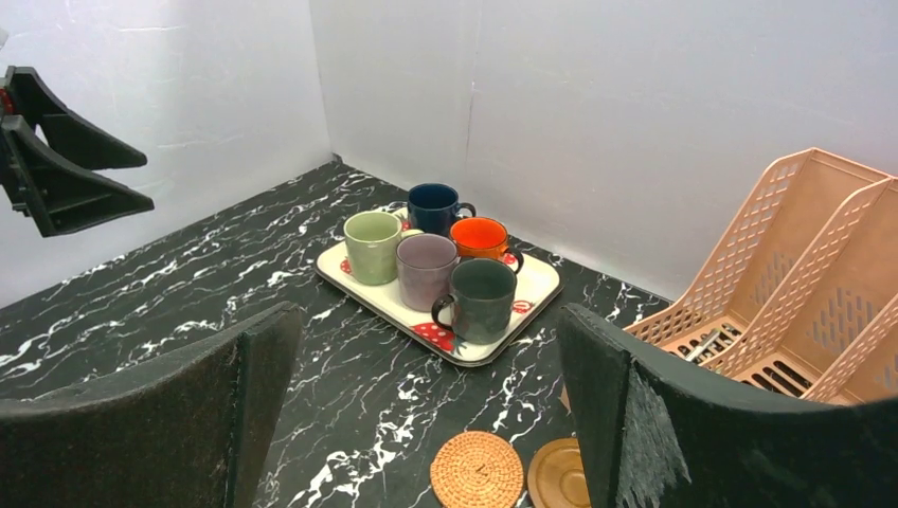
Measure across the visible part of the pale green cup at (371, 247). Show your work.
Actual span ≈ 11.3 cm
Opposite edges: (355, 277), (390, 214)
Span in the image = sqrt((390 - 355)^2 + (277 - 214)^2) = 72 px
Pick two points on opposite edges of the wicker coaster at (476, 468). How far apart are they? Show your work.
Actual span ≈ 9.9 cm
Opposite edges: (430, 469), (522, 469)
Span in the image = 522 - 430 = 92 px
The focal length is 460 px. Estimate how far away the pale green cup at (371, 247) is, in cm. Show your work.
Depth = focal length * actual span / span in the image = 460 * 11.3 / 72 = 72.2 cm
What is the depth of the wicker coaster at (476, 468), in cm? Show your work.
Depth = focal length * actual span / span in the image = 460 * 9.9 / 92 = 49.5 cm
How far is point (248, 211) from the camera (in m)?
0.90
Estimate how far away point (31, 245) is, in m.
0.70
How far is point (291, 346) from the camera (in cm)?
14.3
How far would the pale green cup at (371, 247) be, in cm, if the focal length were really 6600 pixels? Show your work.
Depth = focal length * actual span / span in the image = 6600 * 11.3 / 72 = 1035.8 cm
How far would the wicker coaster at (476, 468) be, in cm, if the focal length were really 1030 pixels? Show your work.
Depth = focal length * actual span / span in the image = 1030 * 9.9 / 92 = 110.8 cm
